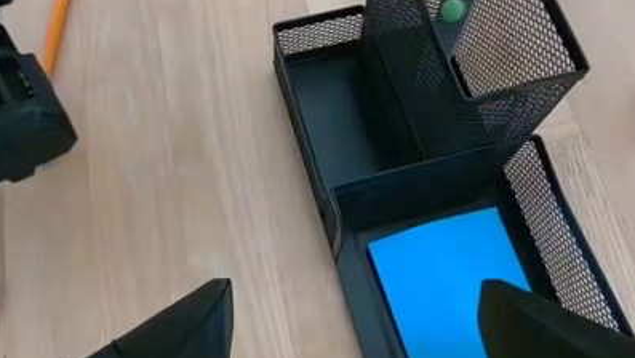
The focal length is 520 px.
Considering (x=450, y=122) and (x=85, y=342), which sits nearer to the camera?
(x=450, y=122)

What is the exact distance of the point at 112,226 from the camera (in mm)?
271

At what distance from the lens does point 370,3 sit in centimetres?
27.5

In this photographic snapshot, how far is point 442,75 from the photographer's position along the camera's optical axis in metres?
0.217

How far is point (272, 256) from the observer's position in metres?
0.269

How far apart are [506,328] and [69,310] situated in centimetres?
23.0

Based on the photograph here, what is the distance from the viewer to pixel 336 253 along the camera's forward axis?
0.259m

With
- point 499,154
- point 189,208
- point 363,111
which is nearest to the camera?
point 499,154

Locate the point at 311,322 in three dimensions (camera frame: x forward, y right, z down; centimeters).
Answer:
(25.8, -0.3, 7.3)

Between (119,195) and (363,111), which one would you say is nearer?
(119,195)

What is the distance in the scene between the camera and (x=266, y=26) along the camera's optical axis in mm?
324

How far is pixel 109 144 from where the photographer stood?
28.9 cm

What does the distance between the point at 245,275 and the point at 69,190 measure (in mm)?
108

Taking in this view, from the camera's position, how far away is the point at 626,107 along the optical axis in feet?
1.031

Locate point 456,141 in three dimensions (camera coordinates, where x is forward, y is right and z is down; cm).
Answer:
(22.8, 6.0, -1.6)

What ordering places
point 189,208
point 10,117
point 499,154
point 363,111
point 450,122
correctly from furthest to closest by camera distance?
point 363,111
point 189,208
point 499,154
point 450,122
point 10,117

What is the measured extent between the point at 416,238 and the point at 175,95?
0.160 metres

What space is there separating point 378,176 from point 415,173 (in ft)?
0.062

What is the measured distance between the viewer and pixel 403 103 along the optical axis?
262 mm

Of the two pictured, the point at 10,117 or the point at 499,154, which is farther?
the point at 499,154

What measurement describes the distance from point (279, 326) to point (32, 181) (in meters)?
0.157

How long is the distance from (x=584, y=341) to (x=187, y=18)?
0.302 meters

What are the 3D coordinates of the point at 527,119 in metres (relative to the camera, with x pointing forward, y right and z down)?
(0.223, 0.089, -0.025)
